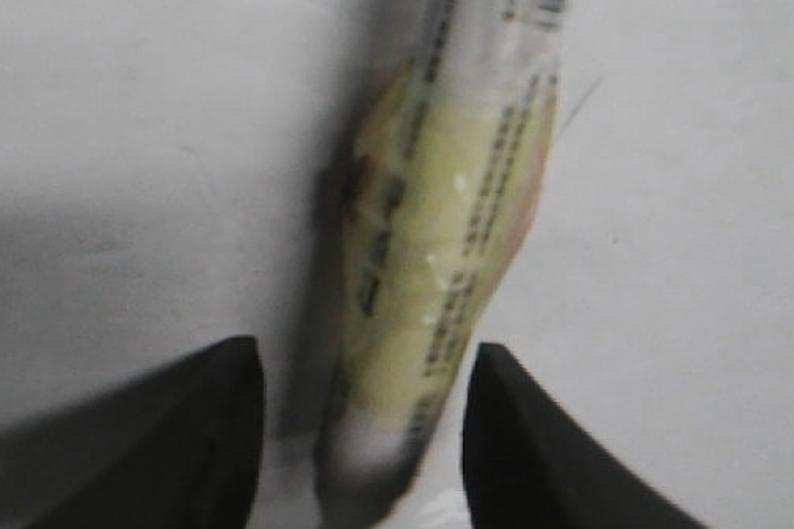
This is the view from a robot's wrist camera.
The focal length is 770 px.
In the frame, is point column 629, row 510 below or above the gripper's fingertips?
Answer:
below
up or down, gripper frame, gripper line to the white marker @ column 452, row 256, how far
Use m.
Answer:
0.032 meters up
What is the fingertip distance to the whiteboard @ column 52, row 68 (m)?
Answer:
0.064 meters
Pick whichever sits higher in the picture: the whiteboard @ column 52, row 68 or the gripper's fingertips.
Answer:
the whiteboard @ column 52, row 68
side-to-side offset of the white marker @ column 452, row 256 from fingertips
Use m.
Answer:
0.010 meters to the right
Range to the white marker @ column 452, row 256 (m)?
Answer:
0.089 meters
